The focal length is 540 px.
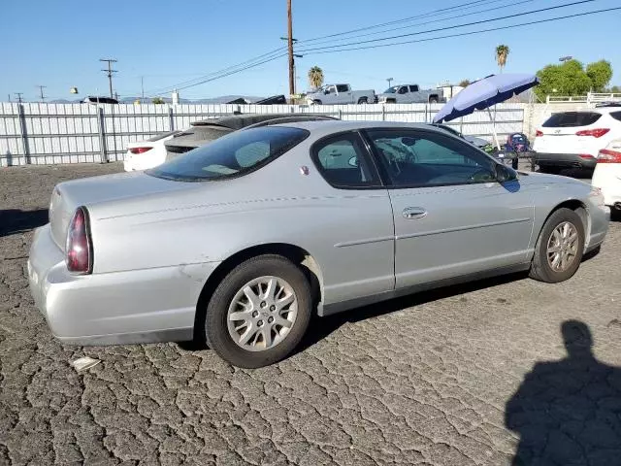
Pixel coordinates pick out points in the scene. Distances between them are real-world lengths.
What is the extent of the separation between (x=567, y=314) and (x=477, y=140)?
386 inches

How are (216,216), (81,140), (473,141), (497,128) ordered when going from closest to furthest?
(216,216) → (473,141) → (81,140) → (497,128)

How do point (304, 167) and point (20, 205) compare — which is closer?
point (304, 167)

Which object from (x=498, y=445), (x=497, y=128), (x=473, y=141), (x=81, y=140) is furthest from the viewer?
(x=497, y=128)

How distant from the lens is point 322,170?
3605 mm

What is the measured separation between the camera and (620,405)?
294cm

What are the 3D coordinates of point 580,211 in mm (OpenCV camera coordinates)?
(2502, -202, 5004)

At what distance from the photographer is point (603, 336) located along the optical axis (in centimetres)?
380

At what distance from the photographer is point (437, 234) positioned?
391 cm

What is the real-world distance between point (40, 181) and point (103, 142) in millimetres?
5426

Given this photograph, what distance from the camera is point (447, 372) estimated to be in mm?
3344

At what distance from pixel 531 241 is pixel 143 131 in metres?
16.5

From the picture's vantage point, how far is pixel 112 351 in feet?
12.2

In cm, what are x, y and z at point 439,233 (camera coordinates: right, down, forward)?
(93, 0, 392)

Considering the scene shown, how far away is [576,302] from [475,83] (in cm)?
774

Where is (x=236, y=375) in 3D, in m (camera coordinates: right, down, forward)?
(-0.46, 0.88, 3.36)

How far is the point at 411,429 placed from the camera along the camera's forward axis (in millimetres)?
2770

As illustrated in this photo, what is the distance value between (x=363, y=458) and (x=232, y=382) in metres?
1.04

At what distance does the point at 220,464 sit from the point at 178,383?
2.81ft

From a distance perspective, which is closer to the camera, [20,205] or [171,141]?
[171,141]

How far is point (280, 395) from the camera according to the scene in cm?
312

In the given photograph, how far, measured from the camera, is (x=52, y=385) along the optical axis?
322 cm
